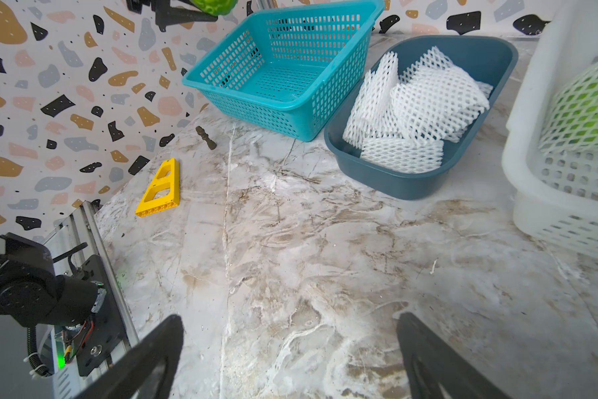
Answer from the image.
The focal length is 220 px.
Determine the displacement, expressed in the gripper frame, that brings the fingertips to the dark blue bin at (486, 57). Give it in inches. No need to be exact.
10 to the right, 4 up and 11 forward
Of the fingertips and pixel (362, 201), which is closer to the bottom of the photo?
the fingertips
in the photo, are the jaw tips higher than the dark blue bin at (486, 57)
no
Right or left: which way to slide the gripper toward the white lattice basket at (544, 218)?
right
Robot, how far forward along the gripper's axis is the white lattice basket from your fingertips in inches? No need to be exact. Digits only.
4
